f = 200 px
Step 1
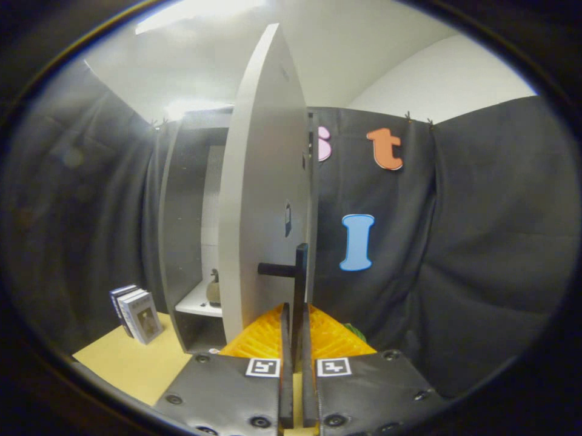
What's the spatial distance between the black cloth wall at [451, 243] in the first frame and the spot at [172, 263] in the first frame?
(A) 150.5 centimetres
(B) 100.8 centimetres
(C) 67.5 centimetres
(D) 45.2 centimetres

B

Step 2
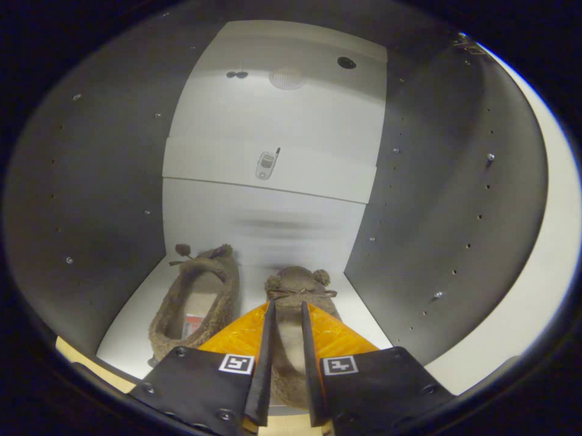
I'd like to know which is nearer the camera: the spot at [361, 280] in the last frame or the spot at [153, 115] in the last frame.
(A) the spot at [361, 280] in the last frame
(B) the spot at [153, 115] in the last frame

B

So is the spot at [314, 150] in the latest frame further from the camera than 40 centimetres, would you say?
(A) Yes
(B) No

B

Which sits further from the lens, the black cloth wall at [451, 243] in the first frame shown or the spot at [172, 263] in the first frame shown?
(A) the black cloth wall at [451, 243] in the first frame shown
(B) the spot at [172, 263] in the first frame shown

A

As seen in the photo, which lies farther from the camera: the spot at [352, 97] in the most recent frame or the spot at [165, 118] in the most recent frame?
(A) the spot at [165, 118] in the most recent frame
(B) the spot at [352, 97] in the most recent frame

B

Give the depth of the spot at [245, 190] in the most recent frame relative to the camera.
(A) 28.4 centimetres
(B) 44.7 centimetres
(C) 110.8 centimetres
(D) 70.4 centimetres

A

